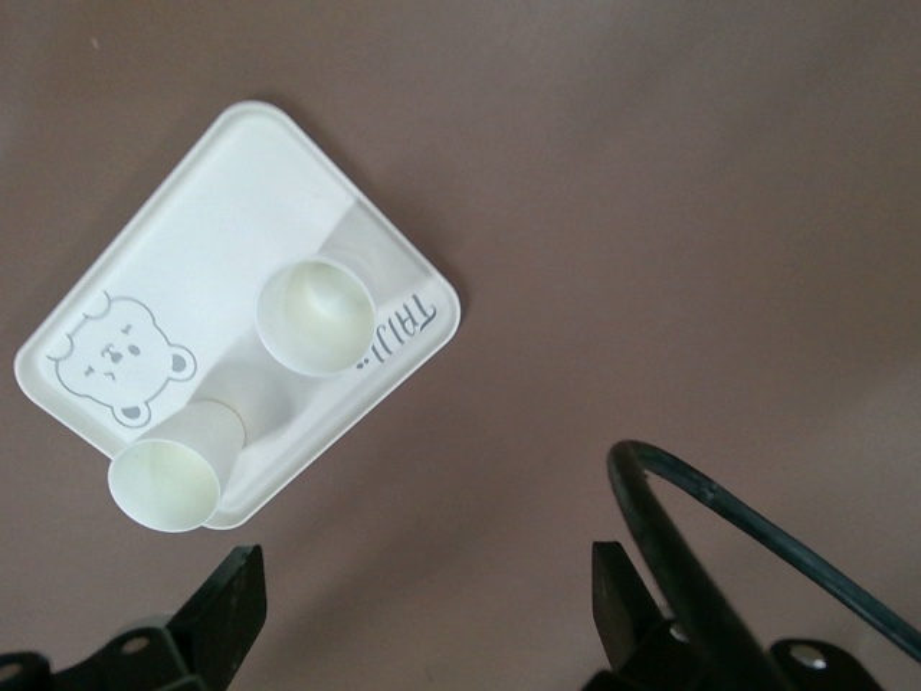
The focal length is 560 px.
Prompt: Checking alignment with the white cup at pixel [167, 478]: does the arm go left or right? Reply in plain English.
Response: The white cup at pixel [167, 478] lies to the gripper's left.

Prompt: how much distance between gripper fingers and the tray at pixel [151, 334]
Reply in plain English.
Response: Measured from the fingertips, the tray is 36.4 centimeters away.

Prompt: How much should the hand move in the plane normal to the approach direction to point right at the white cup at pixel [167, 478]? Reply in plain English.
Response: Aligning the claw with the white cup at pixel [167, 478] in gripper coordinates takes 21.0 centimeters to the left and 6.8 centimeters down.

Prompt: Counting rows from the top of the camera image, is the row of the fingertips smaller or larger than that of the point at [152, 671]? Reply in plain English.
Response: The row number is smaller for the fingertips.

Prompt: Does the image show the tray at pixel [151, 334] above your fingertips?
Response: Yes.

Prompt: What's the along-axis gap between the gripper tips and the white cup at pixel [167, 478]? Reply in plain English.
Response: The fingertips would draw level with the white cup at pixel [167, 478] after a forward move of 24.9 centimeters.

